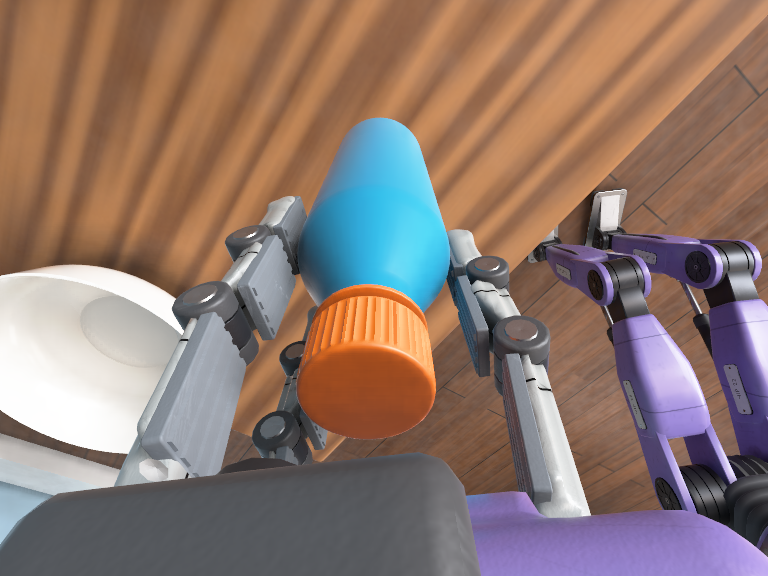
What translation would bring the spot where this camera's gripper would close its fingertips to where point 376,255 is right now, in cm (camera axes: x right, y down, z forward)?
(-0.2, -0.9, -4.6)

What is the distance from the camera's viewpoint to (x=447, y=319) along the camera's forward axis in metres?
0.461

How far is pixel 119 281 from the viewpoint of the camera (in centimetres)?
35.8

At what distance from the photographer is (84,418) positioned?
472 mm

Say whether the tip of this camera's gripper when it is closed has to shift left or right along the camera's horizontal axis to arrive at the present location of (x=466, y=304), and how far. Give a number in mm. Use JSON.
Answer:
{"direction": "right", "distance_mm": 26}

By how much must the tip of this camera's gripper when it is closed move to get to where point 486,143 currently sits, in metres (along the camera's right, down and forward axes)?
(0.095, -0.133, 0.195)

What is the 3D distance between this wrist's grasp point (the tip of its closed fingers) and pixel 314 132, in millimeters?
243

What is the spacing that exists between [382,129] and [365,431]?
0.164 meters

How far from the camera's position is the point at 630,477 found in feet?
6.691

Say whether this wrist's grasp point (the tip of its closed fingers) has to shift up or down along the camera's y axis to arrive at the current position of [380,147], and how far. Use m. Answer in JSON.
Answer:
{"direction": "up", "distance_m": 0.062}

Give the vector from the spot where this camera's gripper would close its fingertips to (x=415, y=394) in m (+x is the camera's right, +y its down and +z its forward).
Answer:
(0.008, 0.024, -0.069)

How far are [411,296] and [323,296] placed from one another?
2.6cm

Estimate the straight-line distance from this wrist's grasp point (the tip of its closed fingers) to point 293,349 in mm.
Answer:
45

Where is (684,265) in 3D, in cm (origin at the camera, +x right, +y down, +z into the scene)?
(65.5, -4.9, 82.6)

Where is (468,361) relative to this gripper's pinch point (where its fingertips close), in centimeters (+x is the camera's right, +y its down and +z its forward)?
(34.9, 30.4, 141.1)

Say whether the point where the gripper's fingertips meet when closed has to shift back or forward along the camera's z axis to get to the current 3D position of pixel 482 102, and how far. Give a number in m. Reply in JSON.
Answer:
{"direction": "forward", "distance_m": 0.177}

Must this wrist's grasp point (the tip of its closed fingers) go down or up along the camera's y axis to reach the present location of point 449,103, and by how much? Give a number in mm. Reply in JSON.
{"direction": "up", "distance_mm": 161}

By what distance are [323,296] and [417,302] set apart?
28 millimetres

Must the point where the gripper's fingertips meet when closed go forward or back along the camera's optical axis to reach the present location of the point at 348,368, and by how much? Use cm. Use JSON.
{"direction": "back", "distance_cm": 7.4}

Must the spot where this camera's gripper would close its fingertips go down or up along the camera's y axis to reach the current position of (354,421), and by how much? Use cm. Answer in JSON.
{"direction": "down", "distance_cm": 3.2}
